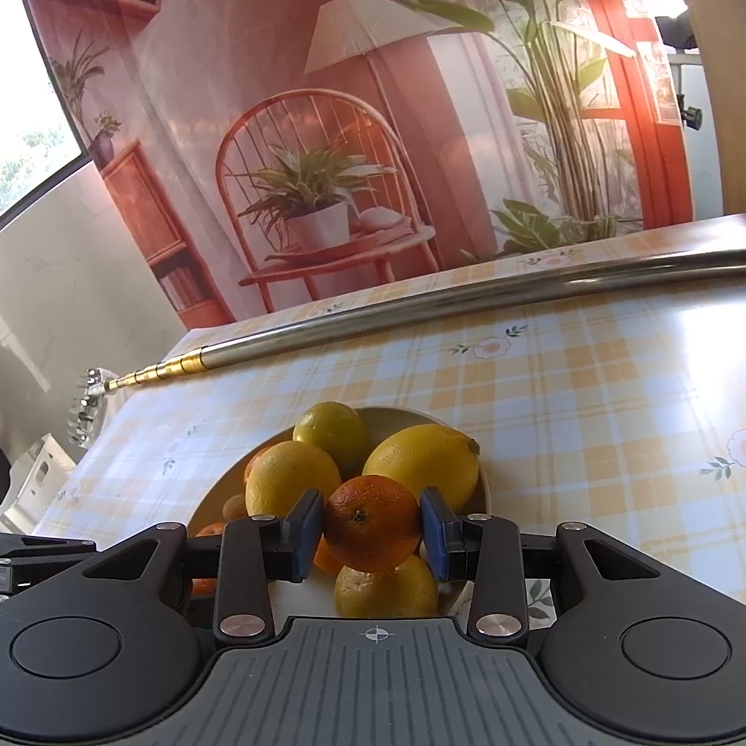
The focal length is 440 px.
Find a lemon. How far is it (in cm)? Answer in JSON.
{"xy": [290, 468], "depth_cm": 22.8}
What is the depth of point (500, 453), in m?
0.259
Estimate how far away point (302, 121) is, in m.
0.676
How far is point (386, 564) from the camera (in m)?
0.122
